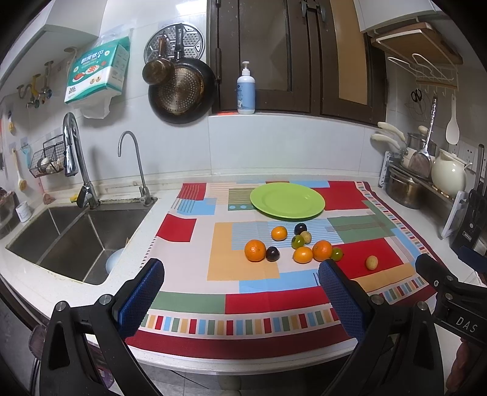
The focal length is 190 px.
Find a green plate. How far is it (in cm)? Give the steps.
Position in the image: (279, 199)
Endpoints: (249, 196), (324, 204)
Span in pixels = √((324 - 249)² + (204 - 196)²) = 75 px
True span ≈ 21.9 cm
Distance from the camera = focal length × true span / span in pixels = 190 × 21.9 / 75 = 55.5 cm
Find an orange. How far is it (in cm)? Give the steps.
Position in the image: (254, 249)
Endpoints: (255, 239), (255, 261)
Span in pixels = 261 - 239 = 22 px
True span ≈ 4.1 cm
Distance from the camera = focal length × true span / span in pixels = 190 × 4.1 / 22 = 35.4 cm
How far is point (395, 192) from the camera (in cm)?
54.1
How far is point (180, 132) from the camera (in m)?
0.570
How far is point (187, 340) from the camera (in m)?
0.203
